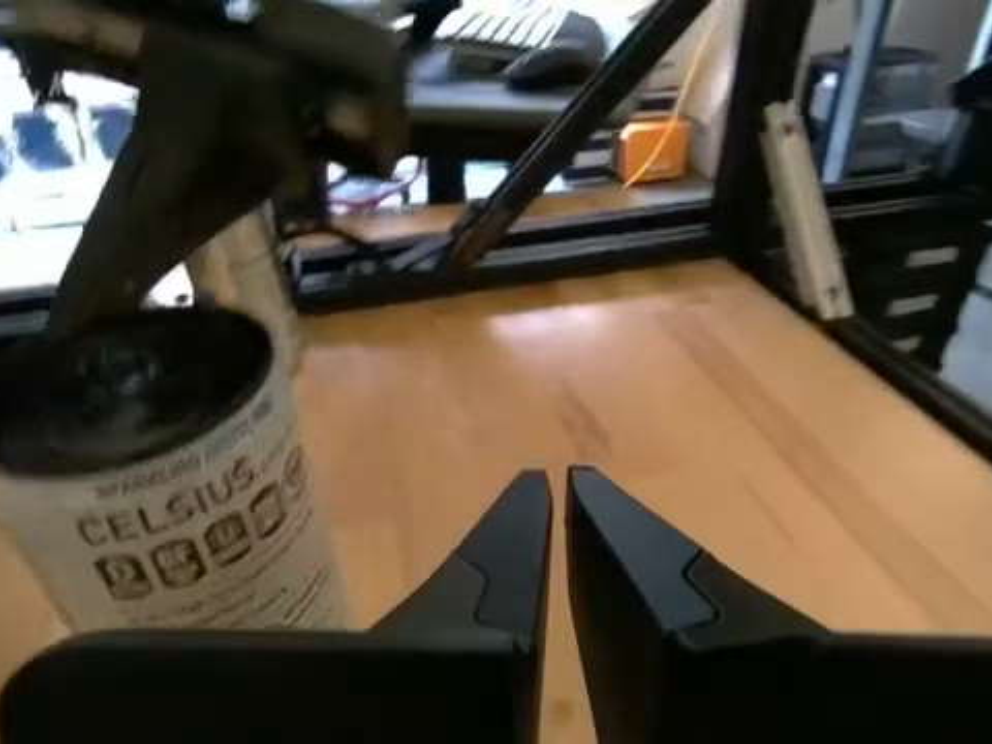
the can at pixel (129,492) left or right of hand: Left
